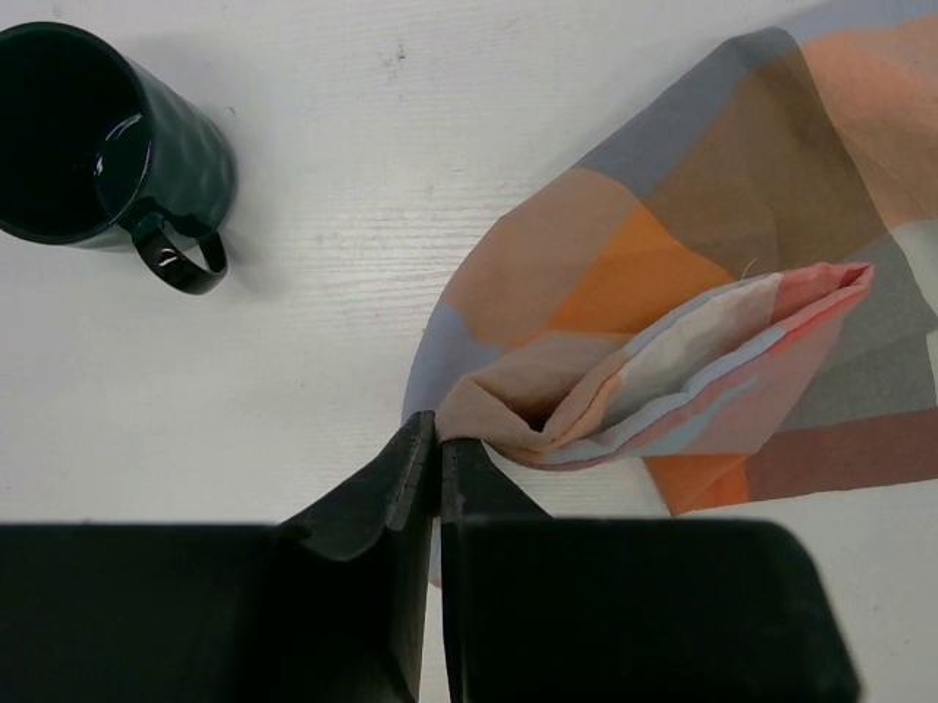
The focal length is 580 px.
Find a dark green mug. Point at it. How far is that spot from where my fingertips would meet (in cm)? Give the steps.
Where the fingertips would meet: pixel (442, 425), depth ~ 14.9 cm
Dark green mug: pixel (103, 139), depth ~ 30.2 cm
Ahead = object depth - fingertip depth = 30.2 - 14.9 = 15.3 cm
Right of the fingertips ~ -18.7 cm
Down from the fingertips ~ -13.5 cm
Distance = sqrt(ahead**2 + right**2 + down**2) = sqrt(15.3**2 + (-18.7)**2 + (-13.5)**2) = 27.7 cm
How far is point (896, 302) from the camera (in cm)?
28.7
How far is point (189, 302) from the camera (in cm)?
31.8
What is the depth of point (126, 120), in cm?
30.1
